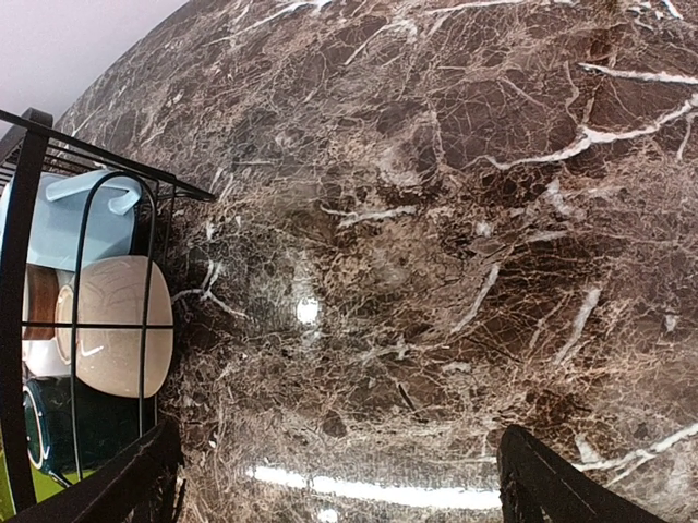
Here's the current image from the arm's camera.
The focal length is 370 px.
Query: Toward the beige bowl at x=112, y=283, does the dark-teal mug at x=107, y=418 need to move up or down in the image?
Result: up
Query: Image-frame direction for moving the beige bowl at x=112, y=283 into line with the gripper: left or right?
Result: right
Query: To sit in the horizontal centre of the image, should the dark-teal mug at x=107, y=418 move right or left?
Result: right
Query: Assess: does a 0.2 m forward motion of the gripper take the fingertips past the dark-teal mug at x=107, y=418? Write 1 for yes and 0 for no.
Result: 1
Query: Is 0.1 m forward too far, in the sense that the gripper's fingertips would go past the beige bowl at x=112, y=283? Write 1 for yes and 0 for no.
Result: 0
